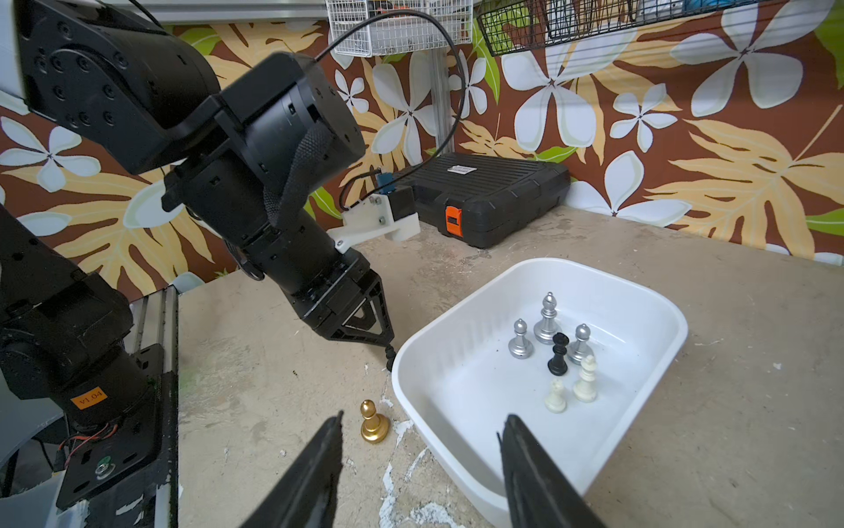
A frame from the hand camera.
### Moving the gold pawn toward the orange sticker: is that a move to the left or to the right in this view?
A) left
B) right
A) left

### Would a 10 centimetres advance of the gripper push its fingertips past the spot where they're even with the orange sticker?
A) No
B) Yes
A) No

